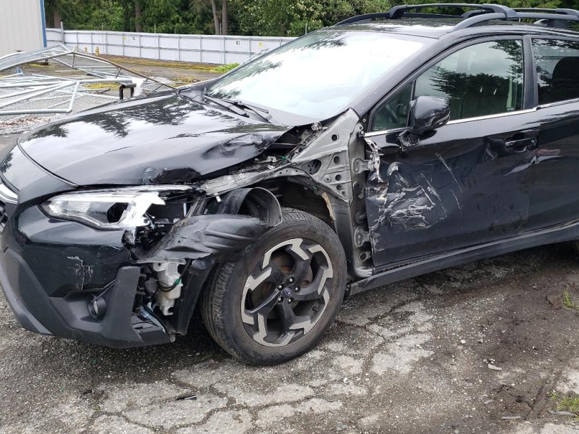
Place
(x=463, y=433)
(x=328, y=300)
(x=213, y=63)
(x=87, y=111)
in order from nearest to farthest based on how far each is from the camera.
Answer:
(x=463, y=433)
(x=328, y=300)
(x=87, y=111)
(x=213, y=63)

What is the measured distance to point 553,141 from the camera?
12.8 ft

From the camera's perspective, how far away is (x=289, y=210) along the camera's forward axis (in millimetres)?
3150

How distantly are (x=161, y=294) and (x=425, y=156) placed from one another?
1.57 meters

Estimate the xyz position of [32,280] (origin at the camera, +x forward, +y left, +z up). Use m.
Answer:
(2.83, 1.09, -0.27)

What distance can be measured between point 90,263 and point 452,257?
2035mm

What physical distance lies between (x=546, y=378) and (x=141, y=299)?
2013 millimetres

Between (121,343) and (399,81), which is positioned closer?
(121,343)

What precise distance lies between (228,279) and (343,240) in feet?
2.33

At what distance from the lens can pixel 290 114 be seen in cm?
348

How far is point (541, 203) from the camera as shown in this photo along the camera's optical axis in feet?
13.1

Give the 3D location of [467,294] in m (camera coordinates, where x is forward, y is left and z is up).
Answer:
(4.16, -1.17, -0.51)

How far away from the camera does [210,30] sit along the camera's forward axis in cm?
5079

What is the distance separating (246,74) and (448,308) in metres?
2.04

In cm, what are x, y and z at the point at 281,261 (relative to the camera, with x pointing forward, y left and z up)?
(316, 4, -22)

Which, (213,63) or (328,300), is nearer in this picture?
(328,300)

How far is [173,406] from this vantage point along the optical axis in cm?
294

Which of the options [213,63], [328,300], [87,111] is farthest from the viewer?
[213,63]

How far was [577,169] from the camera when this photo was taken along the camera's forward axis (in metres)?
4.07

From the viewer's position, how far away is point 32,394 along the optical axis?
3.02m

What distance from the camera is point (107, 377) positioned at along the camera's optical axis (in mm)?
3160

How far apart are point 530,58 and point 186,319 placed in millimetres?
2663

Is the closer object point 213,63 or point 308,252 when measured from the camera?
point 308,252
